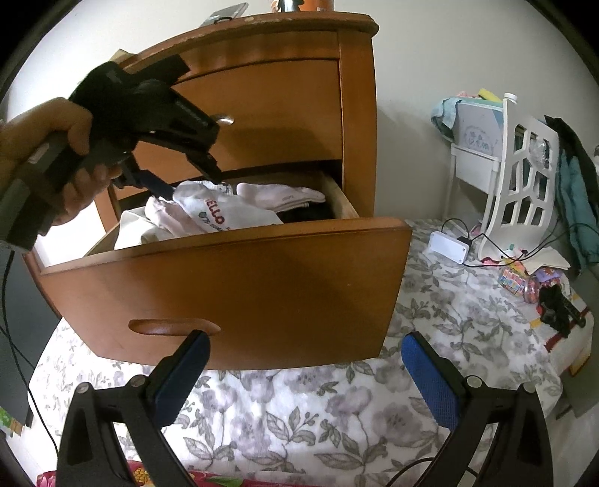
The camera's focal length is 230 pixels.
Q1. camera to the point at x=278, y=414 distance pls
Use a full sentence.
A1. Along the camera's viewing axis, the point at x=278, y=414 is 0.275m out.

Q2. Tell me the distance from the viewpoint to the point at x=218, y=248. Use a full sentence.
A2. From the lens, the point at x=218, y=248 is about 0.131m away.

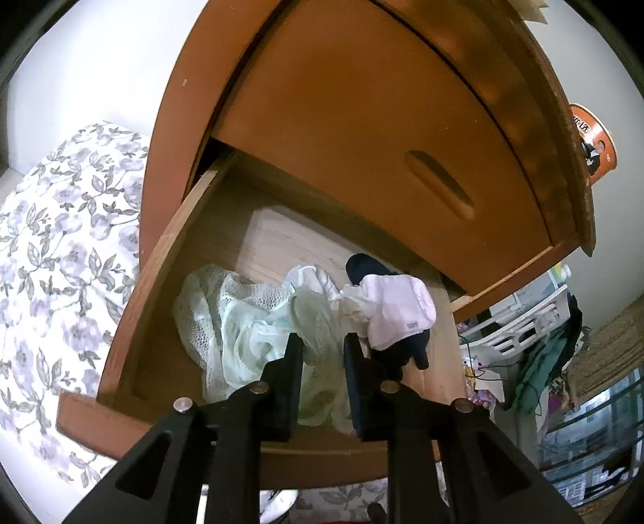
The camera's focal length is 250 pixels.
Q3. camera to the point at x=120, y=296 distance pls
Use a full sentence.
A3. Along the camera's viewing axis, the point at x=120, y=296 is 0.274m out.

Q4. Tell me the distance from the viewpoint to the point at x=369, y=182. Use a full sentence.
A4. From the lens, the point at x=369, y=182 is about 0.188m away.

